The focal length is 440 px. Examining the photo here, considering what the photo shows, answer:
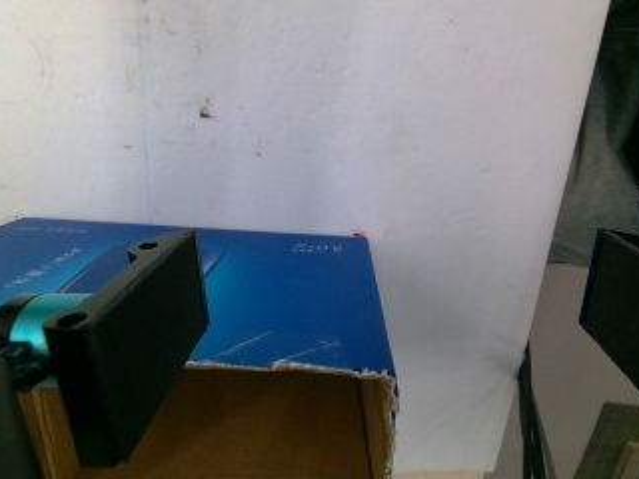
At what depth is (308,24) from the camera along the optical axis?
0.913 ft

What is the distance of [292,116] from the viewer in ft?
0.98

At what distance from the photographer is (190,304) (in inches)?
3.89

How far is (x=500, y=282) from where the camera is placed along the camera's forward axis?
336 mm

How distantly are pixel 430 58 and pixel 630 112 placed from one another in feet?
0.84

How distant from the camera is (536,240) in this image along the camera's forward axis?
1.061 feet

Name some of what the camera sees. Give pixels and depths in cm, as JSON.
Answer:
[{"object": "box", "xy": [262, 290], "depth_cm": 22.7}]

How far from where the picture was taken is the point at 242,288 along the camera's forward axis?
0.744ft

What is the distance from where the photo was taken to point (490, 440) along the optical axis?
1.281ft

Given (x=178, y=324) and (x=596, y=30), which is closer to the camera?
(x=178, y=324)

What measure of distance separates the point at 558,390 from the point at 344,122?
1232 millimetres

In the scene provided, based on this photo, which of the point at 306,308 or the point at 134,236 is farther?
the point at 134,236

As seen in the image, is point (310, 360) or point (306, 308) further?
point (306, 308)

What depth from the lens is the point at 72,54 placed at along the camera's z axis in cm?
28.9

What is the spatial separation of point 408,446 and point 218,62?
0.36 m

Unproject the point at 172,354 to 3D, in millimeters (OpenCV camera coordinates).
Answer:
(-30, 23, 91)

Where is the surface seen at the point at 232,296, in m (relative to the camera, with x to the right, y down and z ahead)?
(-0.042, 0.028, 0.218)

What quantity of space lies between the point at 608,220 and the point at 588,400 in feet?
3.46
